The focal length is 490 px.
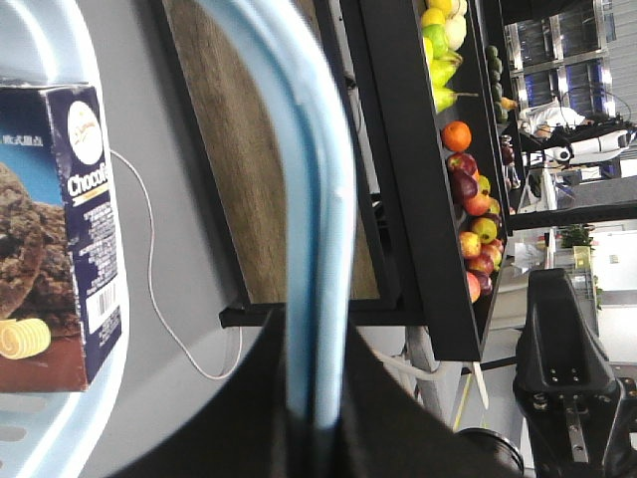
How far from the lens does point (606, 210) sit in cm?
155.0

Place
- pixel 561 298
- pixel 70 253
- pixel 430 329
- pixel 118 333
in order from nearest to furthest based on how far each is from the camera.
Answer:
pixel 70 253
pixel 118 333
pixel 561 298
pixel 430 329

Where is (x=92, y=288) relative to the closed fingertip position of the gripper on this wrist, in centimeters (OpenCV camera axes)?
(-9.0, -0.1, 8.5)

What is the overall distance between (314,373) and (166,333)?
132.1 centimetres

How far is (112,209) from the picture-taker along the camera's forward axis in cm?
21.6

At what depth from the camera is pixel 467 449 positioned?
63 millimetres

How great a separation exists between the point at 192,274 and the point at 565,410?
4.016 feet

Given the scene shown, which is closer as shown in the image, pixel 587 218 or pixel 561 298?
pixel 561 298

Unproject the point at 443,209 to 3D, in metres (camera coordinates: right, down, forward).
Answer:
(0.299, -0.017, 1.077)

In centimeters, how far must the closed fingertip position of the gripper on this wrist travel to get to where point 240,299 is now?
148.4

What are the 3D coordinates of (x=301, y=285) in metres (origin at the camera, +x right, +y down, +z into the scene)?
(-0.001, 0.011, 0.080)

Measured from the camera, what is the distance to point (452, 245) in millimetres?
1089

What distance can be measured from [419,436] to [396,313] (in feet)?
3.937

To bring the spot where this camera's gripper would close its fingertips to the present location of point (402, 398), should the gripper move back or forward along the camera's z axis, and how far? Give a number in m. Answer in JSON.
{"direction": "back", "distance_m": 0.041}

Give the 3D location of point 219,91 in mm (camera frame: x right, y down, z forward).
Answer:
(-232, -335, 1306)

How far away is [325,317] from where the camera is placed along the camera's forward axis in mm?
86

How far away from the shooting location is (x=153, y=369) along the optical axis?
4.188 ft

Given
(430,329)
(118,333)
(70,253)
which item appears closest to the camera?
(70,253)

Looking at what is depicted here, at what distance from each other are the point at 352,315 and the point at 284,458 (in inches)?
50.09

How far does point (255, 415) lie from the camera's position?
2.86 inches

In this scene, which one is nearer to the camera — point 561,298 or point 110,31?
point 561,298

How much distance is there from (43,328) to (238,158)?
118.8 centimetres

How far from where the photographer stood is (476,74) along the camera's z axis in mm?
1619

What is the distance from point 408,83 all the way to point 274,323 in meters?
1.035

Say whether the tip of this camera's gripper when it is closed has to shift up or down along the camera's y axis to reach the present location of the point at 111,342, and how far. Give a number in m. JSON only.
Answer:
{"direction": "down", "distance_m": 0.027}

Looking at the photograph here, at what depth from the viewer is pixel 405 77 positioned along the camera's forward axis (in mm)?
1066

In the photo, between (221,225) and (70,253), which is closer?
(70,253)
